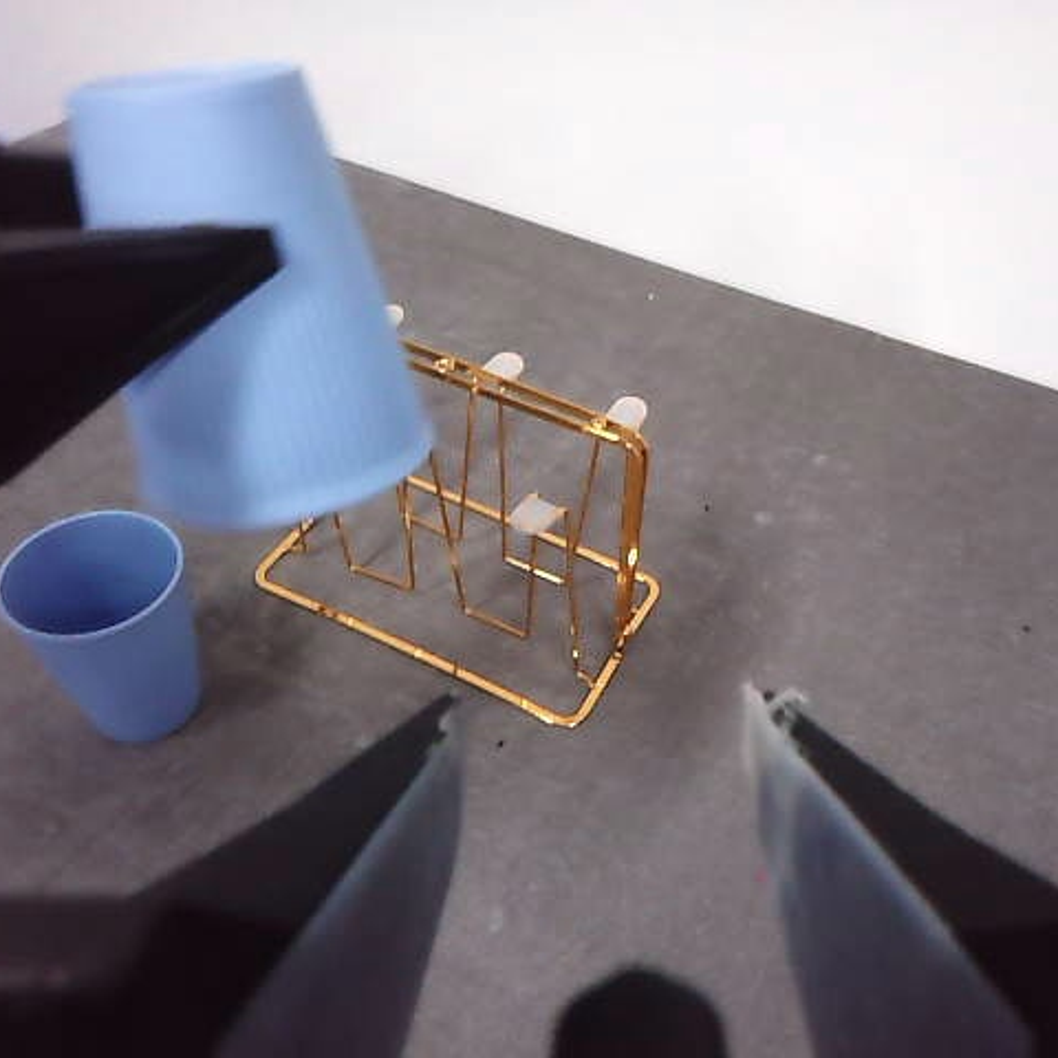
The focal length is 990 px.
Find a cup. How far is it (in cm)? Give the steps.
Location: (91, 589)
Endpoints: (46, 526), (197, 702)
Size in pixels = √((197 − 46)² + (702 − 526)²) = 232 px
Physical size ≈ 11.7 cm
Distance = focal length × physical size / size in pixels = 990 × 11.7 / 232 = 49.9 cm
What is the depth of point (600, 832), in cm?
51.6
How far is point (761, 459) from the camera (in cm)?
73.3
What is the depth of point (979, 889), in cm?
8.4
